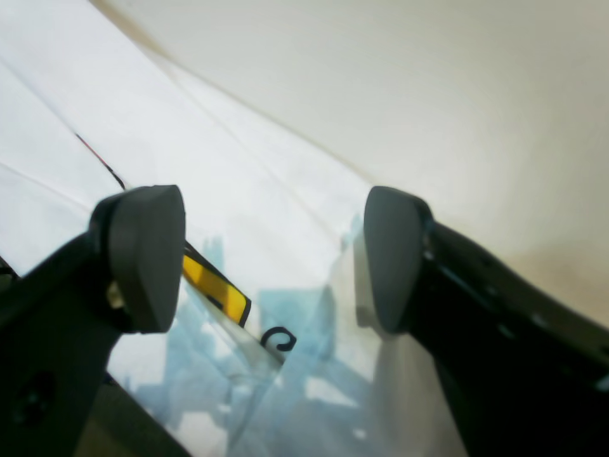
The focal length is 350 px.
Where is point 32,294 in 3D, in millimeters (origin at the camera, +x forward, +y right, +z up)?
(60, -48, -12)

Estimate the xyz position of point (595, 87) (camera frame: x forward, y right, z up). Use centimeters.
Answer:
(17.8, 14.6, 7.1)

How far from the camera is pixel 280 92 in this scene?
0.215 metres

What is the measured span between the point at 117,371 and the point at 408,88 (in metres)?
0.240

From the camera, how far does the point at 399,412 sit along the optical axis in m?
0.177

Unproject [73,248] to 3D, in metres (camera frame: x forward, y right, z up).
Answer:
(0.074, -0.050, -0.004)

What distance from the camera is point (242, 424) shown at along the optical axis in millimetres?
190

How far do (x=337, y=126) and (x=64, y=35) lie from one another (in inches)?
8.94

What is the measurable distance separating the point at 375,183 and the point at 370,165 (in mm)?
11

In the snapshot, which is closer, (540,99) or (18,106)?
(540,99)

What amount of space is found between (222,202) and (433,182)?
0.406ft

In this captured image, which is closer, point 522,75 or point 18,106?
point 522,75

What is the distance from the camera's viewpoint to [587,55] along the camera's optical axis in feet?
0.588

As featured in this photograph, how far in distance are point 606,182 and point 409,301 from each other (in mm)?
162

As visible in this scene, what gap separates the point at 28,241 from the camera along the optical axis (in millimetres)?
240

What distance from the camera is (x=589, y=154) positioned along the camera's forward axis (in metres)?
0.177

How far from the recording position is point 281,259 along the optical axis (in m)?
0.202

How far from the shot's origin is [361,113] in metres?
0.203

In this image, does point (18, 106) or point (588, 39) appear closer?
point (588, 39)

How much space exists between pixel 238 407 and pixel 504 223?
173 mm

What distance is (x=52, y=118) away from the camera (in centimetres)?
25.3
